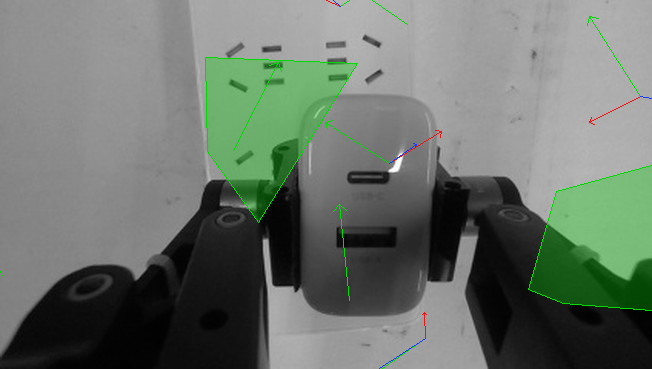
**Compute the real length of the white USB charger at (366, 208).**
5.8 centimeters

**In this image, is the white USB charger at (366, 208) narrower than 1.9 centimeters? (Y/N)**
N

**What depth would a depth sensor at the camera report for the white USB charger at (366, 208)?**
8.6 centimeters

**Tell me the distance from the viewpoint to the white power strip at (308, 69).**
13.2 centimeters

